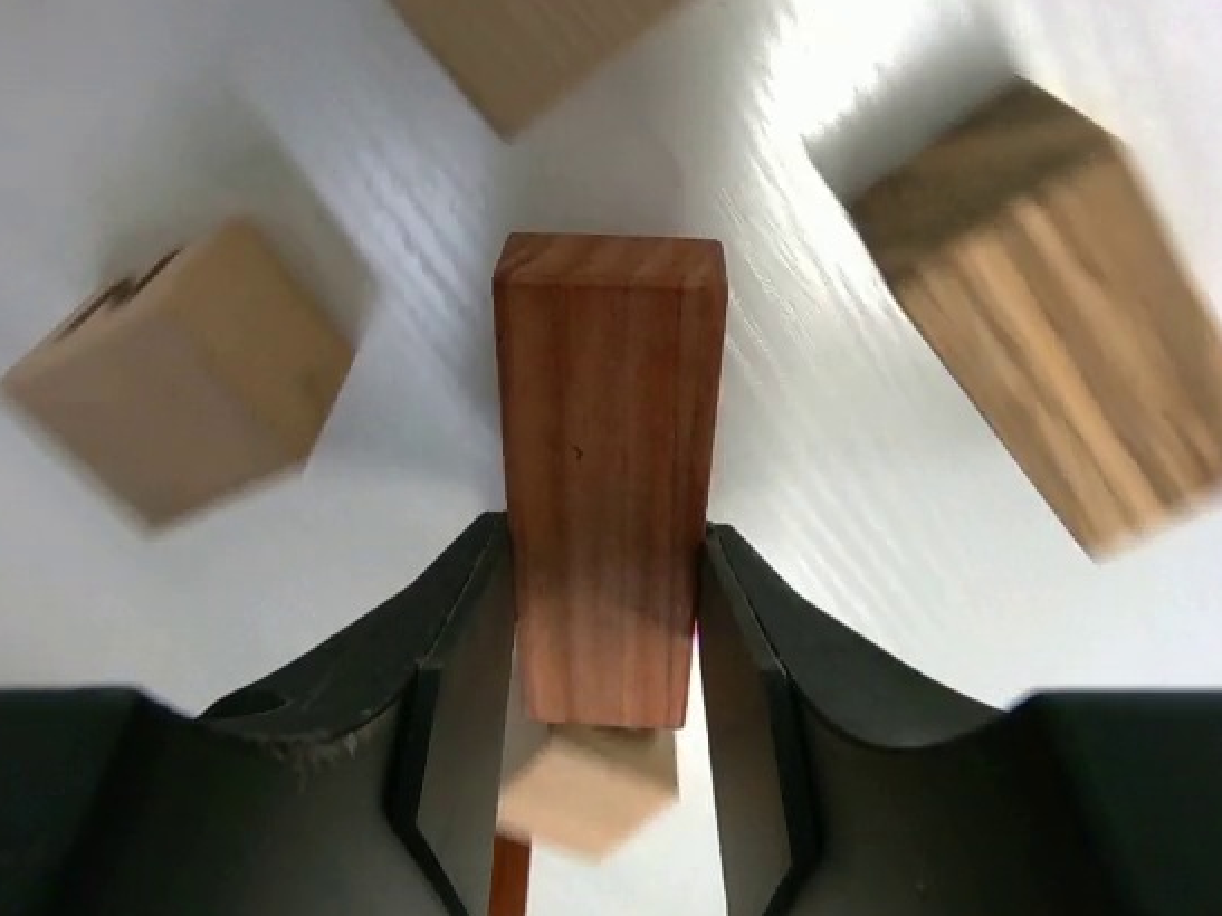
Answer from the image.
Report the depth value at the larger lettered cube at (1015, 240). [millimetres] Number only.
103

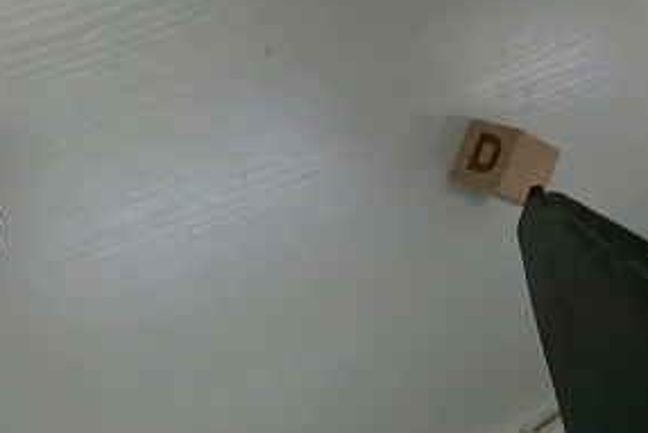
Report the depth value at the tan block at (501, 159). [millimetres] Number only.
383

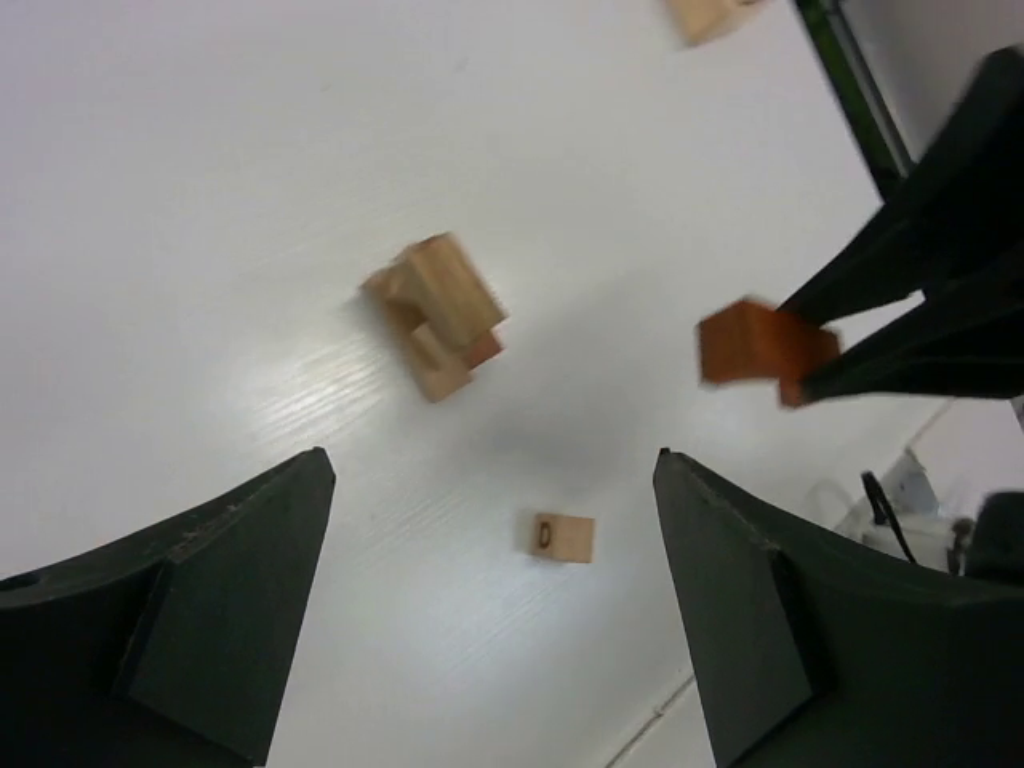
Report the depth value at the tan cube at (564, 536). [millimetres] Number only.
412

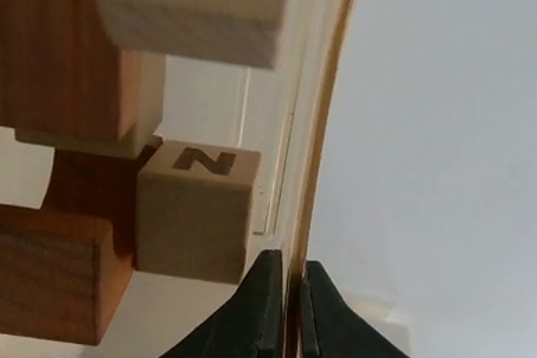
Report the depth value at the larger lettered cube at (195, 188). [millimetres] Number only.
129

